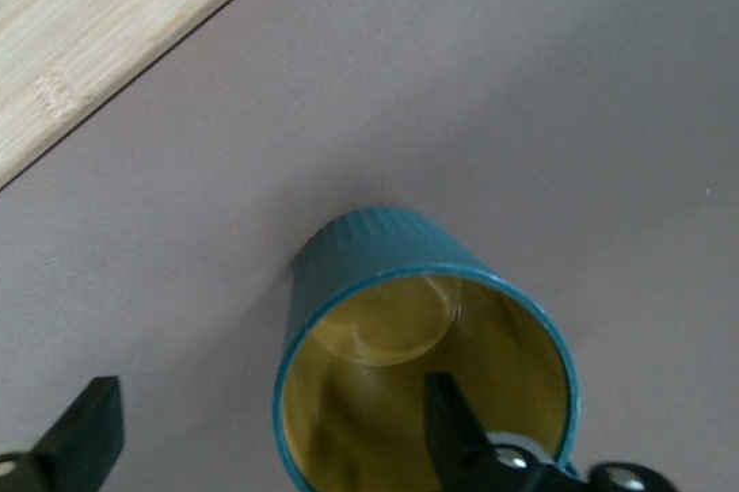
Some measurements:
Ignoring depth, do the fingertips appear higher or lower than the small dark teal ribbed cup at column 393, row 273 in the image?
lower

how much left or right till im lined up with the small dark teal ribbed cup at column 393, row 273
3.4 cm to the right

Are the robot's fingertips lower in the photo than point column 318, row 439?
no

